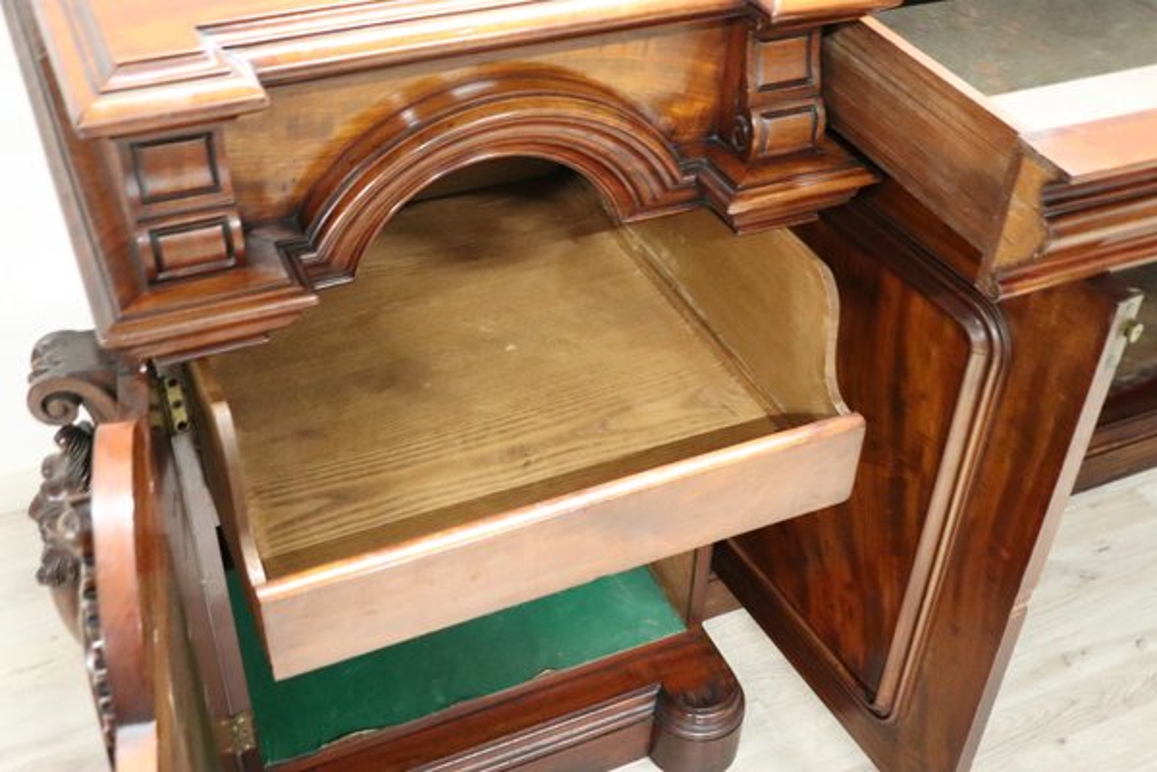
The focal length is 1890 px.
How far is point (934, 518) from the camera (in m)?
1.329
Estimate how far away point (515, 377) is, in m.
1.371
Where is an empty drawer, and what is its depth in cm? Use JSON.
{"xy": [519, 415], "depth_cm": 134.2}
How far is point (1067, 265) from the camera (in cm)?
113.8
